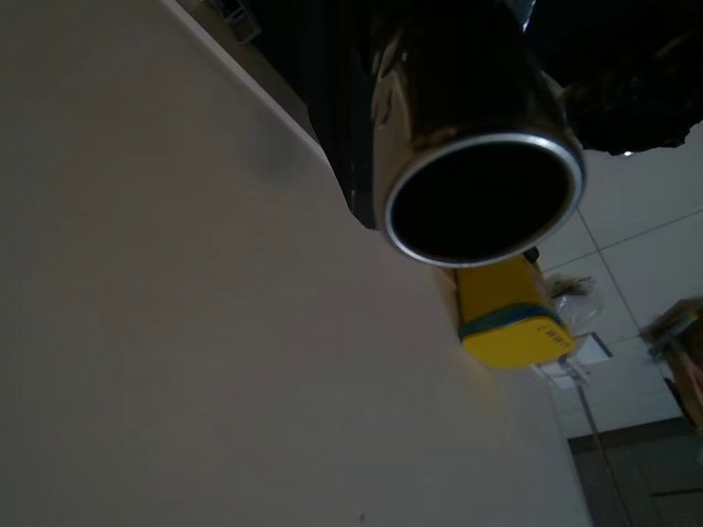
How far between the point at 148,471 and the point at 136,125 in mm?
360

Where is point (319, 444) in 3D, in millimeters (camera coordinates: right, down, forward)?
(-38, 200, 508)

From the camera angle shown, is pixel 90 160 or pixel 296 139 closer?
pixel 90 160

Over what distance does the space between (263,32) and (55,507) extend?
27.56 inches

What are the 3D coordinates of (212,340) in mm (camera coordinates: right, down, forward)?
(-143, 70, 450)

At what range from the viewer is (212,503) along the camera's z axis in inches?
14.97

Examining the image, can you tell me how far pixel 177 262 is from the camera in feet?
1.49

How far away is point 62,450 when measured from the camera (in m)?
0.31

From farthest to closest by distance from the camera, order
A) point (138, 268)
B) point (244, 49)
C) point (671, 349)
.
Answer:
point (671, 349) > point (244, 49) > point (138, 268)

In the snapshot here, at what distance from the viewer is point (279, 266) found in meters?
0.58

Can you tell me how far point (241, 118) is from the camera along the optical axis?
2.144 feet

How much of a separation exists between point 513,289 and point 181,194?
71.6 cm

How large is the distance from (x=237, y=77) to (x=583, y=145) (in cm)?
61.2

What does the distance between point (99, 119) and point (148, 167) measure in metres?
0.07

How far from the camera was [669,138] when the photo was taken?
0.77m

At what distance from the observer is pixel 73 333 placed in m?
0.35

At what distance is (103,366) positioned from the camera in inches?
14.05

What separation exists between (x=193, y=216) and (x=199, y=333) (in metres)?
0.14

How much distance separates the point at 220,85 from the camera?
0.64 meters

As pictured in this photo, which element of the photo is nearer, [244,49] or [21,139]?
[21,139]

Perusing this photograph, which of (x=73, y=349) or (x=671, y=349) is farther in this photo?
(x=671, y=349)

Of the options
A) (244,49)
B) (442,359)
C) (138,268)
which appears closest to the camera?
(138,268)

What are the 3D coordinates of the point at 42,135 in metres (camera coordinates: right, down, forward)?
(-0.282, -0.126, 0.395)
